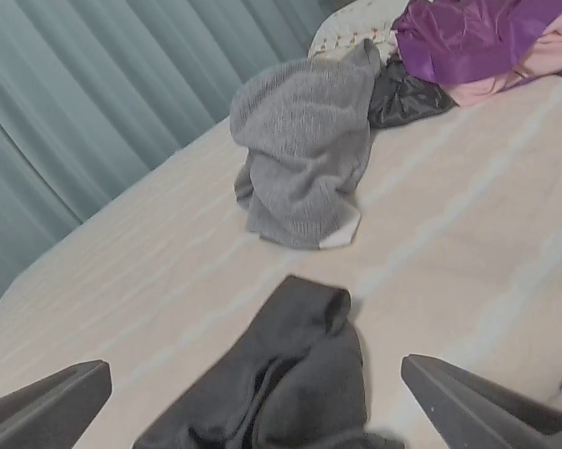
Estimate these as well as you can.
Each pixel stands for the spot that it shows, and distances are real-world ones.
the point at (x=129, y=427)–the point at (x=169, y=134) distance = 131 centimetres
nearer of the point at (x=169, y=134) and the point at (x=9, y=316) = the point at (x=9, y=316)
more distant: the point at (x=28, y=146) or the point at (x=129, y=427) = the point at (x=28, y=146)
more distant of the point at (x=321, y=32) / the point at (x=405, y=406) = the point at (x=321, y=32)
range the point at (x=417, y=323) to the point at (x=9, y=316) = 96 centimetres
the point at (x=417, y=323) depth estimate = 17 centimetres
